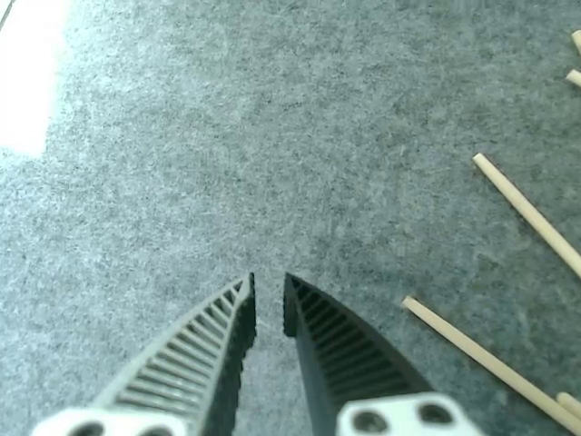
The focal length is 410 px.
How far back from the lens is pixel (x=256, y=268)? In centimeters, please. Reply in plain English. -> Around 19.0cm.
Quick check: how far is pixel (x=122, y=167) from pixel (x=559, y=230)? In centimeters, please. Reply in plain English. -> Just about 20.8cm.
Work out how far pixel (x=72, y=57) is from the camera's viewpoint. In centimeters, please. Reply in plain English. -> About 23.5cm from the camera.
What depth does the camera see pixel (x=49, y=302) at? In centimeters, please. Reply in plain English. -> Estimated at 19.9cm.
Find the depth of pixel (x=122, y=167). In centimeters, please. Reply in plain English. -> 21.3cm, roughly.
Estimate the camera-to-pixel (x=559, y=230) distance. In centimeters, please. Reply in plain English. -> Looks like 17.6cm.
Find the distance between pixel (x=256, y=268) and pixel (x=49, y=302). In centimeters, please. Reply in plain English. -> roughly 10.2cm
